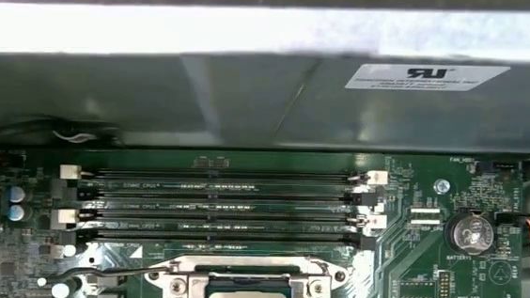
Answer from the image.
How wide does the hand have to open to take the coin battery @ (472,232) (millimetres)? Reply in plain English. Answer: About 24 mm.
What is the depth value of the coin battery @ (472,232) (millimetres)? Reply in plain English. Answer: Around 185 mm.
What distance is the thin metal lever rod @ (118,271) from the camera at (millimetres)? Reply in plain English. Answer: Approximately 185 mm.
